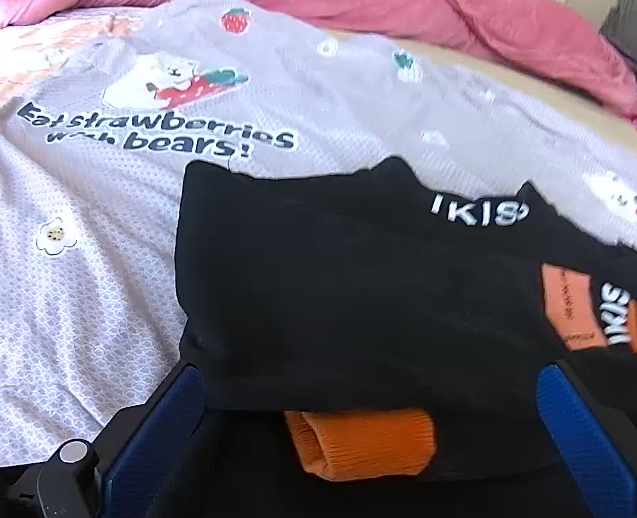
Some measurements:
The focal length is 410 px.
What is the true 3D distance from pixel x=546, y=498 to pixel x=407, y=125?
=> About 0.368m, straight-line.
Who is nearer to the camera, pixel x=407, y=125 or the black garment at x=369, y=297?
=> The black garment at x=369, y=297 is in front.
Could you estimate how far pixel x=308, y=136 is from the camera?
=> 0.344m or so.
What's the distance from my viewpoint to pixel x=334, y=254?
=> Roughly 0.236m.
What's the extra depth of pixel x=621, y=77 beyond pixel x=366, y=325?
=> About 0.708m further away.
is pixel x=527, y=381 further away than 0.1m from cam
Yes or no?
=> Yes
